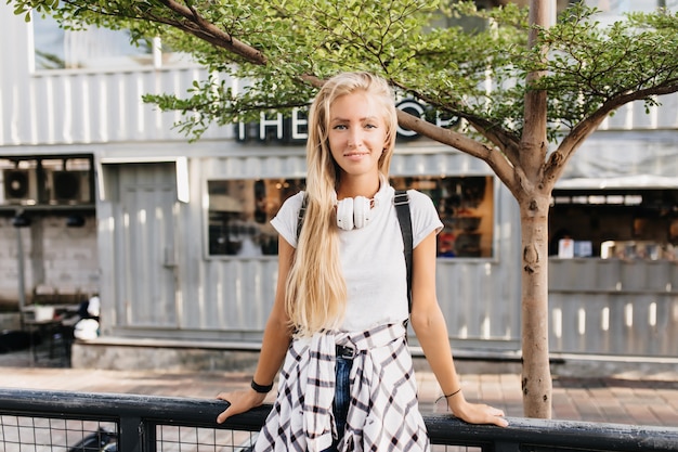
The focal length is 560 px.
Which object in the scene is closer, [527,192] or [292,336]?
[292,336]

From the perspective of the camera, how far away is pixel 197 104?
3328mm

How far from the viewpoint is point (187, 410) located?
205 centimetres

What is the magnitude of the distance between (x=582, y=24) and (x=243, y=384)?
560 centimetres

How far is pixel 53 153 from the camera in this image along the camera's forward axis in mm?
7906

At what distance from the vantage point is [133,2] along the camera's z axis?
8.03ft

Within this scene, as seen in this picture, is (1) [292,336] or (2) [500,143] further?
(2) [500,143]

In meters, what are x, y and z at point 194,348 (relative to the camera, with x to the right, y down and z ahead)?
(-1.93, 1.64, 7.50)

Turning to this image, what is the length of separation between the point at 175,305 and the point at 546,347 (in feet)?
19.5

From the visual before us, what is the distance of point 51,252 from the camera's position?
368 inches

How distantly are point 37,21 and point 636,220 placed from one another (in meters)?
8.53

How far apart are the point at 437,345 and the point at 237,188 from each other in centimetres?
617

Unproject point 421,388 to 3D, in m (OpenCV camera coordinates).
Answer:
(0.97, 1.90, 6.57)

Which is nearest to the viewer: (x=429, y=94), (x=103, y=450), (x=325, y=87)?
(x=325, y=87)

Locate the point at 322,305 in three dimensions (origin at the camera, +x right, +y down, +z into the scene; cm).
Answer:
(-5, 23, 167)

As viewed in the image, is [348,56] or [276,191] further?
[276,191]

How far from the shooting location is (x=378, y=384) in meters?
1.67

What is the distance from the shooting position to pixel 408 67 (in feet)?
9.08

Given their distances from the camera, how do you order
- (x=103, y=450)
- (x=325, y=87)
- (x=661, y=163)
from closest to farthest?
(x=325, y=87)
(x=103, y=450)
(x=661, y=163)

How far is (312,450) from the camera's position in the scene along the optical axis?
1.65 m

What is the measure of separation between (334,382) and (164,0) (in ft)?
5.70

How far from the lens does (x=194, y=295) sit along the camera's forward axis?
768 centimetres

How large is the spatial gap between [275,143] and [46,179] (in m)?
4.10
